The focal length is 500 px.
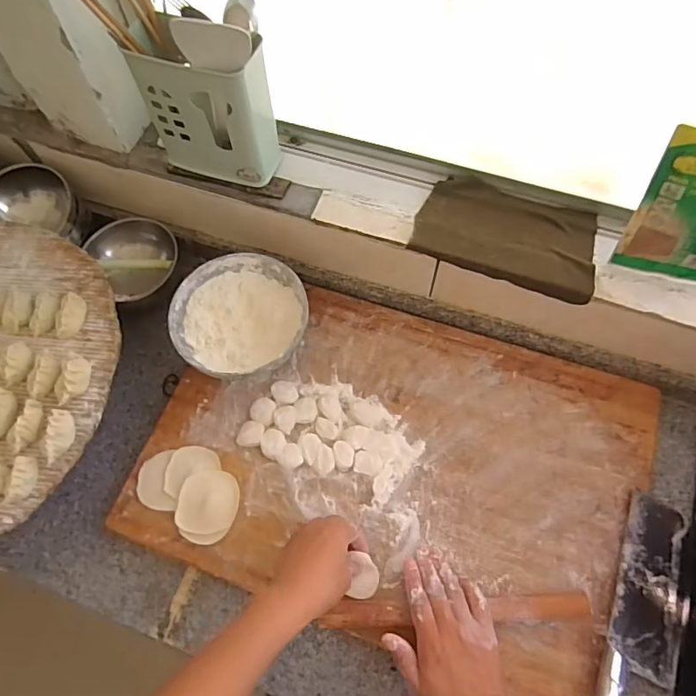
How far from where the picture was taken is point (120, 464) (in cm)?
64.8

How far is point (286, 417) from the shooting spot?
2.062 feet

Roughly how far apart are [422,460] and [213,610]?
29.6cm

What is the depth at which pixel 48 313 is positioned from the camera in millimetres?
573

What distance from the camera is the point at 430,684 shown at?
0.466 meters

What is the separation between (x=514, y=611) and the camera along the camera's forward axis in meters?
0.518

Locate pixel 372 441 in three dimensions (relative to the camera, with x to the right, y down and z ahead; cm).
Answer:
(3.0, 11.4, 61.3)

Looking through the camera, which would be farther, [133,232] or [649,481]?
[133,232]

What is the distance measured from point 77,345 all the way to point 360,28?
0.552 meters

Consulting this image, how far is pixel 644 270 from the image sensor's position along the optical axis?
22.29 inches

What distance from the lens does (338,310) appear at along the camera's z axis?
2.292 feet

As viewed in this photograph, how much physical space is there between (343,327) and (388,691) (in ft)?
1.389

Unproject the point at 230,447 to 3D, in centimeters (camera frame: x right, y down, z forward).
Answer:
(-14.7, 12.4, 62.3)

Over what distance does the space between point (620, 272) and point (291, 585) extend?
0.480m

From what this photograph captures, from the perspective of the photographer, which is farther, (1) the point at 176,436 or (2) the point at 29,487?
(1) the point at 176,436

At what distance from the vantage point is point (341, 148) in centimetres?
64.8

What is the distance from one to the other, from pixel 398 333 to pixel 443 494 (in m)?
0.217

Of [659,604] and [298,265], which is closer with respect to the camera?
[659,604]

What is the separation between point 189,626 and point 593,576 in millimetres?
453

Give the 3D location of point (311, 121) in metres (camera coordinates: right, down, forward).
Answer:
(-0.049, -0.304, 0.673)

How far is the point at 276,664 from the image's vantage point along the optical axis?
21.65 inches
